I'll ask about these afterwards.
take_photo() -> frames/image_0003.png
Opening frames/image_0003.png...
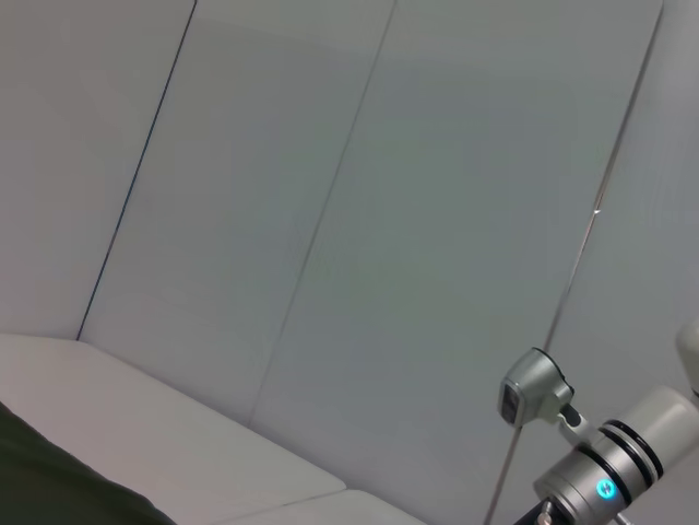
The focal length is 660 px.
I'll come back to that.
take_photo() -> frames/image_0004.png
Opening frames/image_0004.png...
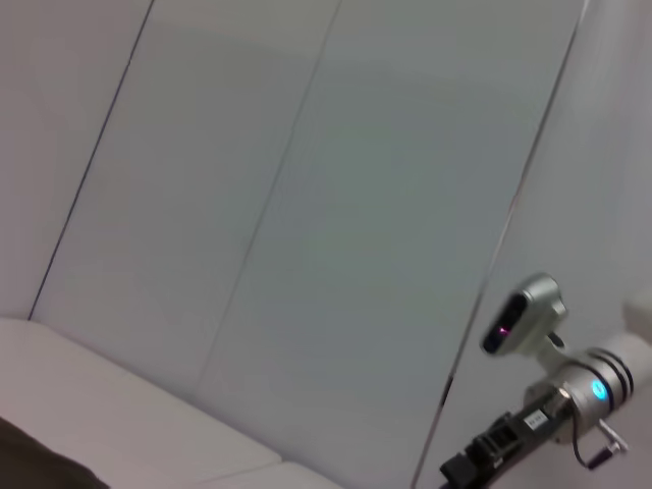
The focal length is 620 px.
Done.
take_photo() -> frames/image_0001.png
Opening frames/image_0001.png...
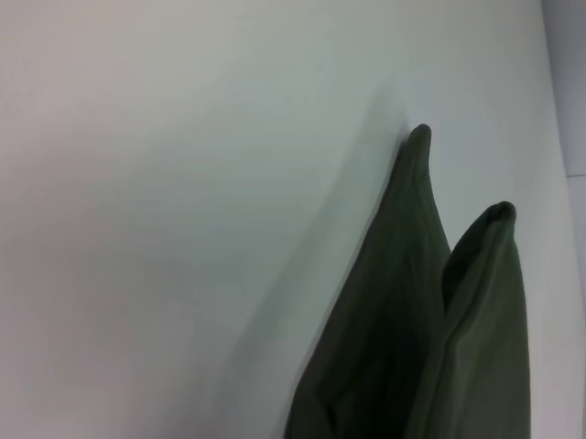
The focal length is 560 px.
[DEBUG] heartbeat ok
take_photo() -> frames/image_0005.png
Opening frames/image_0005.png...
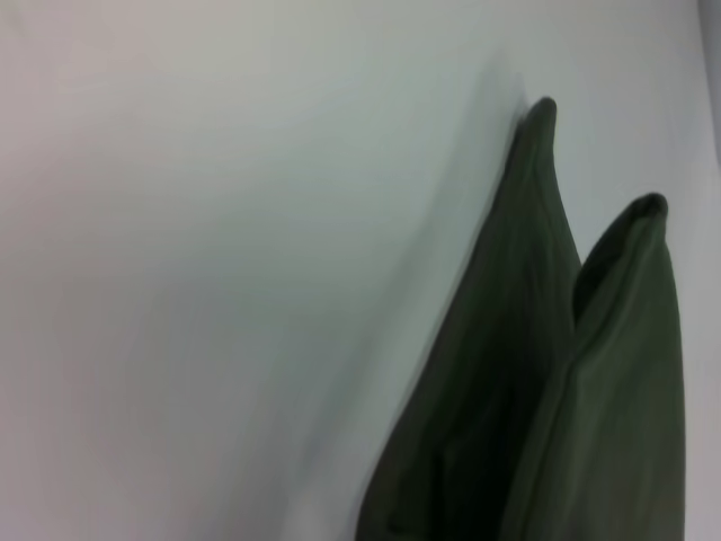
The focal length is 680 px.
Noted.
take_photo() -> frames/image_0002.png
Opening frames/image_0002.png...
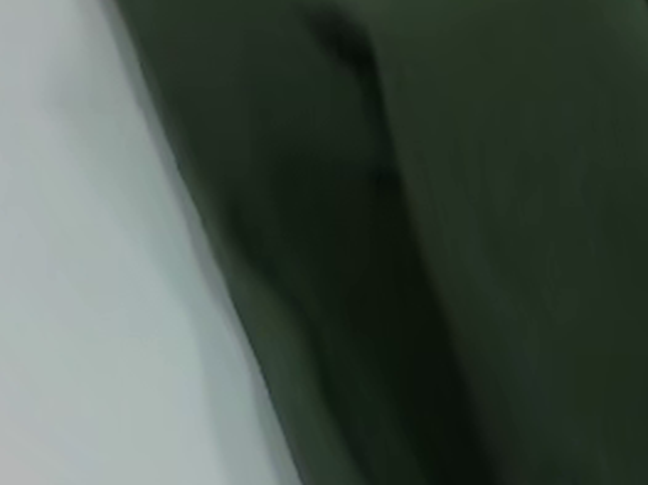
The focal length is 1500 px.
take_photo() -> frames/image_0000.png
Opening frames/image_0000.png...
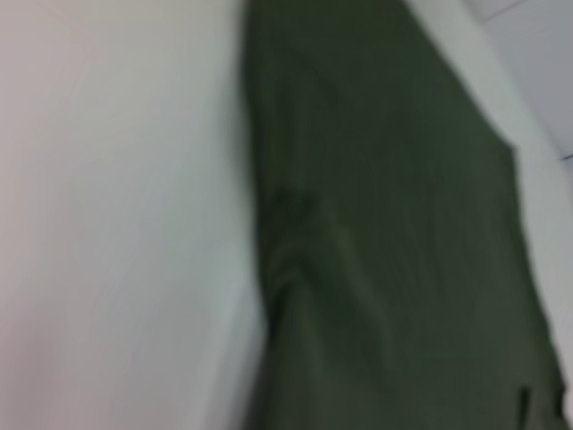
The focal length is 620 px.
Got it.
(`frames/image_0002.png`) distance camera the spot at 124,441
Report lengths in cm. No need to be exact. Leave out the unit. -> 24
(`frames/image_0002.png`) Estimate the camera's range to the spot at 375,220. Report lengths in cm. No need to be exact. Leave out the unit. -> 29
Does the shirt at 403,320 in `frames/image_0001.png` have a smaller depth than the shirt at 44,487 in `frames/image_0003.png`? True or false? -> True.
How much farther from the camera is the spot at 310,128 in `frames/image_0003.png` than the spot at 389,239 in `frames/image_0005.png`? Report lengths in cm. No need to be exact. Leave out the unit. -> 78
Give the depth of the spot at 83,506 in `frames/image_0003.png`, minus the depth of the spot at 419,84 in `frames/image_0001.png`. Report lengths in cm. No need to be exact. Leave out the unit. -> 23
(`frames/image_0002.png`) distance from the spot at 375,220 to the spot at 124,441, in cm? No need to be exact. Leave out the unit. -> 7
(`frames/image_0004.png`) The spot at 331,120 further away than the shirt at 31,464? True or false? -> True.
